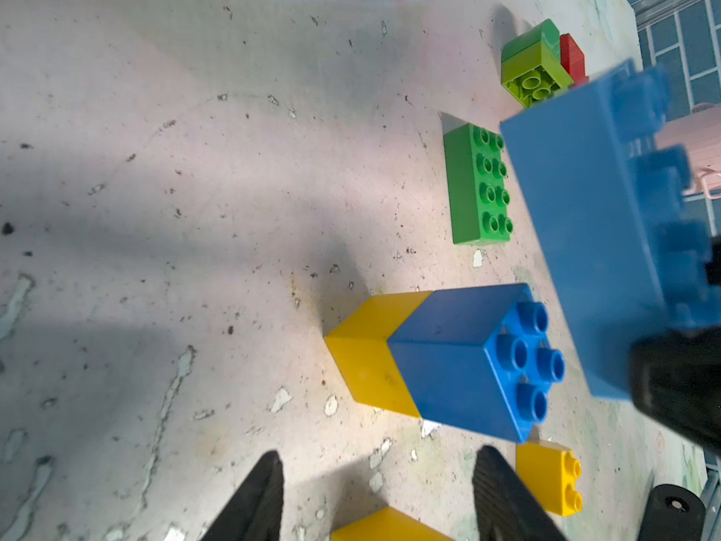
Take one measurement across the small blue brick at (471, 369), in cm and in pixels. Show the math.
Actual size ≈ 4.7 cm
Endpoints: (409, 391), (548, 342)
Size in pixels = √((548 - 409)² + (391 - 342)²) = 147 px
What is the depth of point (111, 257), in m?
0.111
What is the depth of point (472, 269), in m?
0.230
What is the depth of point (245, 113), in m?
0.145
